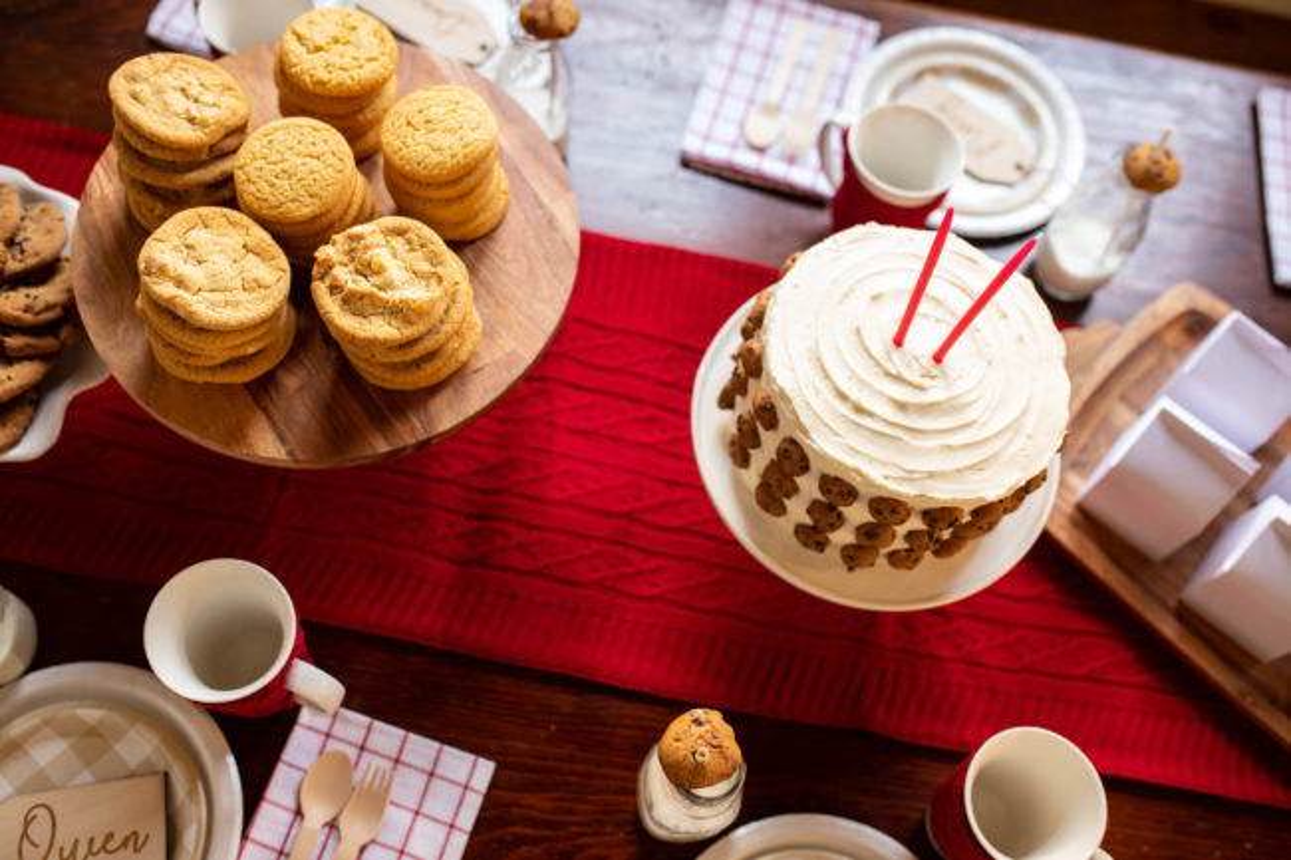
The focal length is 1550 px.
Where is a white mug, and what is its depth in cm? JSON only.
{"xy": [233, 642], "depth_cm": 94.5}
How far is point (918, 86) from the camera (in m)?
1.18
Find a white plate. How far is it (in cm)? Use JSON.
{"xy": [827, 567], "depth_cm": 91.7}
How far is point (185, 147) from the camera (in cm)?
87.4
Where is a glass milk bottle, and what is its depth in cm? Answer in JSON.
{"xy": [1103, 221], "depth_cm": 111.4}
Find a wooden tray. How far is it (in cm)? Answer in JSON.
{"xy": [314, 366], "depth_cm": 90.8}
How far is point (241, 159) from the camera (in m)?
0.88
